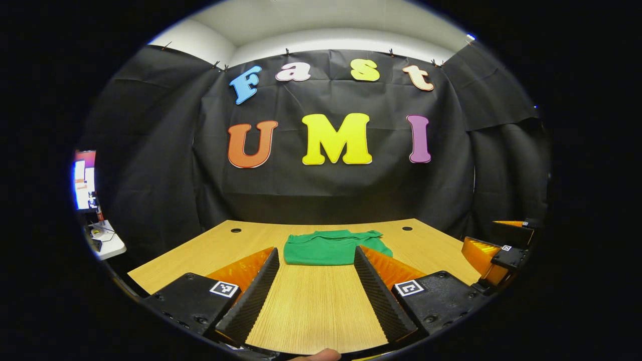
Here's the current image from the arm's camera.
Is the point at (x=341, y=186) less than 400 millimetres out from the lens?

nope

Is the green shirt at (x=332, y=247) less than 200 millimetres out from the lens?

nope

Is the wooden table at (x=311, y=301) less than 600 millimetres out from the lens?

yep

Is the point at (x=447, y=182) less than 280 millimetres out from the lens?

nope

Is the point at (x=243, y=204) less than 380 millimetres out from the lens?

nope

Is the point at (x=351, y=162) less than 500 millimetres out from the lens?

nope

